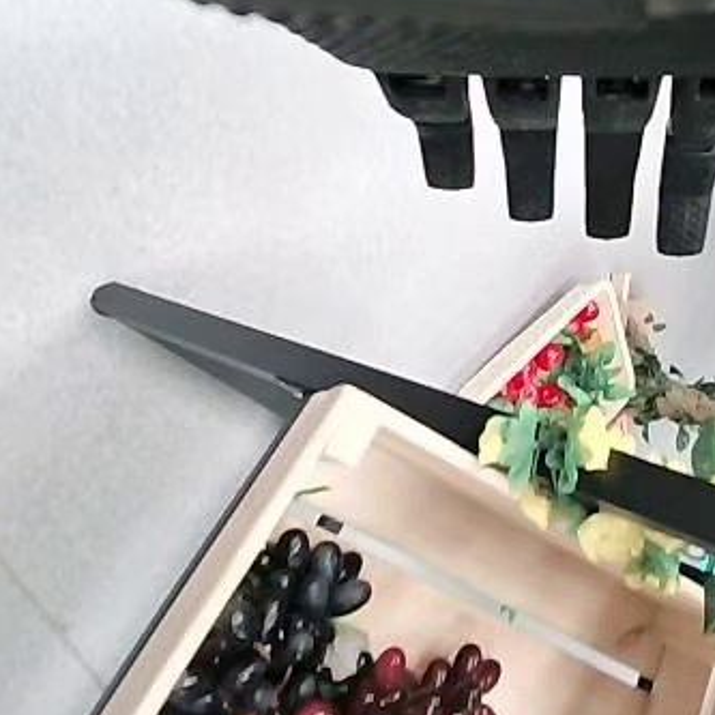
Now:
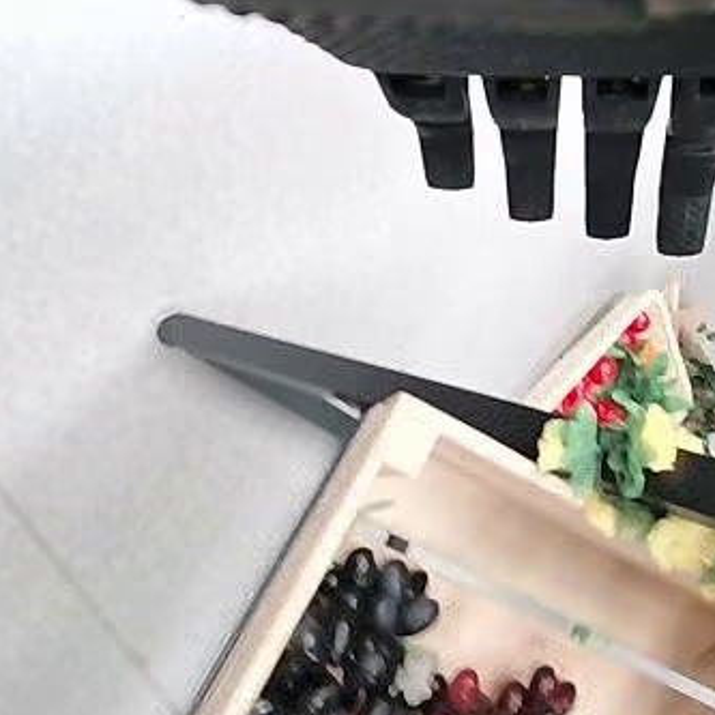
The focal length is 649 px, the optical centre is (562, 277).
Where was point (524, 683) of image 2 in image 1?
[450, 660]
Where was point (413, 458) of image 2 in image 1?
[353, 448]
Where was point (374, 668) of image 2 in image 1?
[303, 646]
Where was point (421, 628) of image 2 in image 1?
[352, 608]
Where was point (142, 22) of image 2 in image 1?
out of view
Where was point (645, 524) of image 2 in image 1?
[576, 518]
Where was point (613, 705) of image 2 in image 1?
[534, 681]
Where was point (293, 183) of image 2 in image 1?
[242, 156]
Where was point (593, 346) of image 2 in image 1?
[541, 333]
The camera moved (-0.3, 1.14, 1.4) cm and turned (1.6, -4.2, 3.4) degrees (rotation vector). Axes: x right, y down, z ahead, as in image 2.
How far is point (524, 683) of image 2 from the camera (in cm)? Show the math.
Match in image 1: (450, 660)
Lens distortion: small
Without the rotation = (450, 660) rotated by (-1.6, 4.2, -3.4) degrees = (520, 686)
Parallax in x = 520 - 524 = -4 px, too small to triangulate
Depth ≈ 40.2 cm
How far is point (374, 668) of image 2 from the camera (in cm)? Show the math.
Match in image 1: (303, 646)
Lens distortion: small
Without the rotation = (303, 646) rotated by (-1.6, 4.2, -3.4) degrees = (375, 674)
Parallax in y = 674 - 668 = 6 px, too small to triangulate
Depth ≈ 33.3 cm
